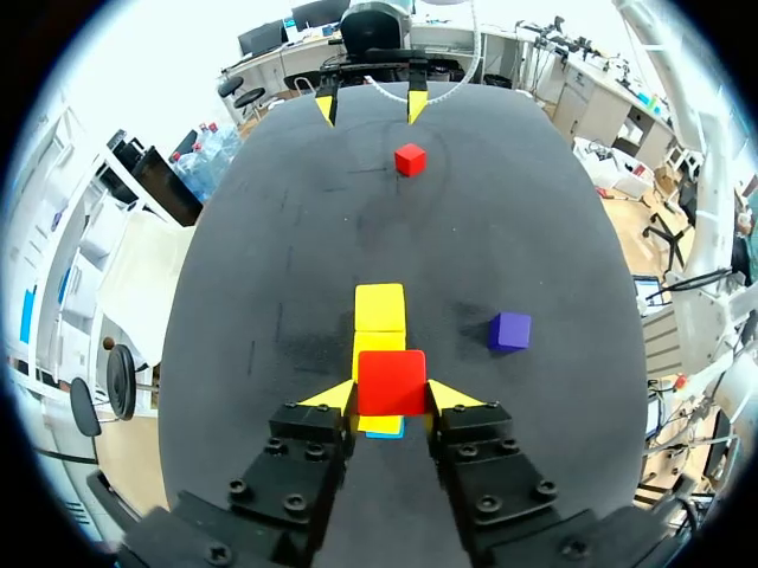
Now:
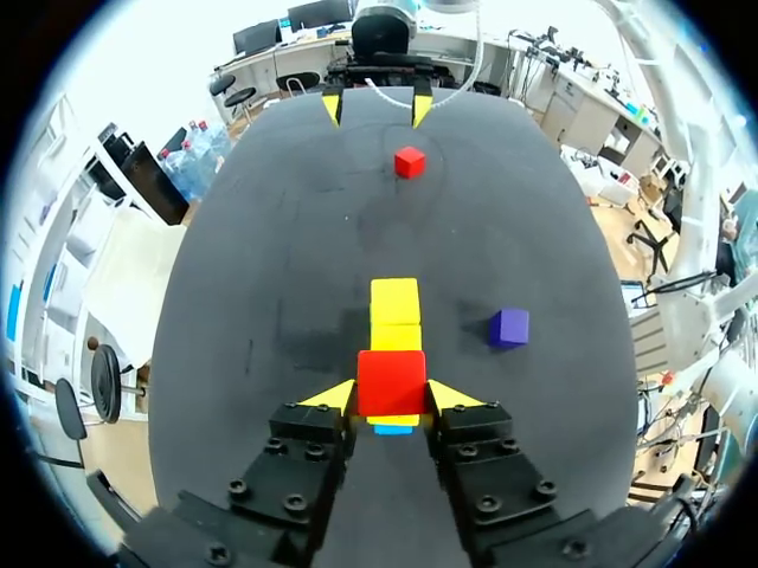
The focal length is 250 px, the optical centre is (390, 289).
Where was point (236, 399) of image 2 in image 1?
[239, 397]
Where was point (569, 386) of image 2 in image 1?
[574, 392]
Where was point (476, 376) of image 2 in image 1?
[475, 381]
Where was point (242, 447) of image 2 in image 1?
[244, 444]
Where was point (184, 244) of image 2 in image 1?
[191, 246]
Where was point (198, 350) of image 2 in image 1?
[204, 350]
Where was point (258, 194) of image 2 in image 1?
[262, 196]
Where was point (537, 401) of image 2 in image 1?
[539, 407]
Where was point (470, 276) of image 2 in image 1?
[472, 276]
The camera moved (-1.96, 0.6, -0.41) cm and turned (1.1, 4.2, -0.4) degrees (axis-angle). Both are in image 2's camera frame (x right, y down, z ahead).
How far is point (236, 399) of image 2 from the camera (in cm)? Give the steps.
Same point in image 1: (239, 397)
Lens distortion: too large to triangulate
Depth by eye ≈ 20.8 cm
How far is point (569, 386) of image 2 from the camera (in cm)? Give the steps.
Same point in image 1: (574, 392)
Lens distortion: too large to triangulate
Depth by eye ≈ 21.0 cm
